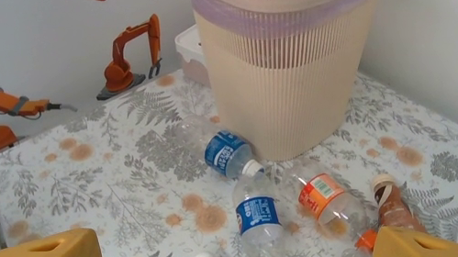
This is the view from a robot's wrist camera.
Answer left or right: which side of the hand is the blue label seen at (255, 211) on in the photo?
Right
Quick check: is the orange label seen at (322, 188) more than 20 centimetres away from the fingertips on the gripper, as the crow flies?
Yes
Move the brown bottle, not the camera: which way, horizontally, gets it centred in the image?
Left
